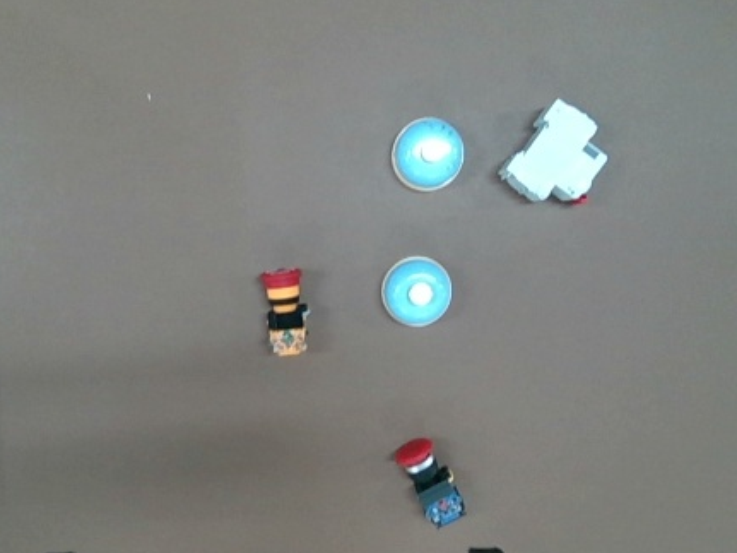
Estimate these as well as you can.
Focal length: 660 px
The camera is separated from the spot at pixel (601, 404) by 0.64 meters.
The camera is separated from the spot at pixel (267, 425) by 0.63 meters.
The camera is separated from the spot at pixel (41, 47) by 0.61 meters.
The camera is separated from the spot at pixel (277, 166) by 0.62 meters.
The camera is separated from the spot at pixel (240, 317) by 0.62 meters.
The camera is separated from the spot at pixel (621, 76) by 0.62 meters.
